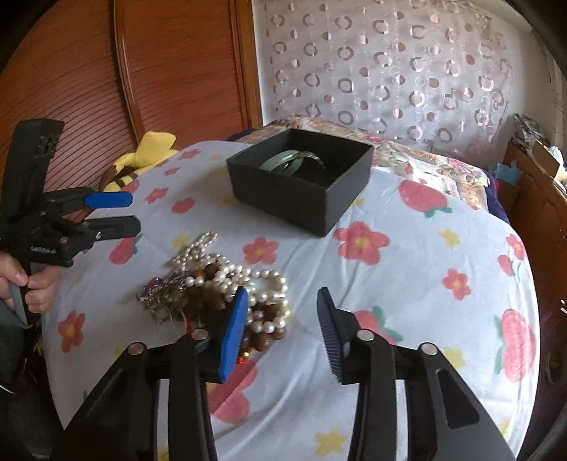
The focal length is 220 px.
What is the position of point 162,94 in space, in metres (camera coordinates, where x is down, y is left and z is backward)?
(-0.622, 0.520, -0.682)

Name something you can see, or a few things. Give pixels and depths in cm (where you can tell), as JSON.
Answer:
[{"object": "open black box", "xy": [284, 199], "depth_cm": 20.7}, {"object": "yellow plush toy", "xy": [142, 156], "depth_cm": 57.3}, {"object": "pale green bangle", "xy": [280, 161]}, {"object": "wooden wall panel", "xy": [177, 71], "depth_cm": 68.3}]

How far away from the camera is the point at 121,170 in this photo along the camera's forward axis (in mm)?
566

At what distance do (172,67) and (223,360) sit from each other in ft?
3.604

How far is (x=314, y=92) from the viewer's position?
5.616 feet

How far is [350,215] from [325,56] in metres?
1.997

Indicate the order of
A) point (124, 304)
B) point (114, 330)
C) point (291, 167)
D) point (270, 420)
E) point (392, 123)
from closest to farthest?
1. point (270, 420)
2. point (114, 330)
3. point (124, 304)
4. point (291, 167)
5. point (392, 123)

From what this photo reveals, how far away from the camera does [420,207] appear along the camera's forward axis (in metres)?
0.234

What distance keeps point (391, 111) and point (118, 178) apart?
198.0 centimetres

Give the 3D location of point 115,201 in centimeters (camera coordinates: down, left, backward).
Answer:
(-4.2, 18.9, -19.1)

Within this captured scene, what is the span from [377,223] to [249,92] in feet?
4.367

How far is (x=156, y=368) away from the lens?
0.061 m

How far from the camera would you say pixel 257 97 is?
192.2 cm

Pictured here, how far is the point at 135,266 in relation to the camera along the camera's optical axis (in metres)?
0.198

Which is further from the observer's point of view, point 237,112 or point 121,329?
point 237,112

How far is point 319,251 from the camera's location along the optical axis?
0.198m

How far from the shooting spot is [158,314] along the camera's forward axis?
15.8cm

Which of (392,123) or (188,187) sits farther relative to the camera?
(392,123)
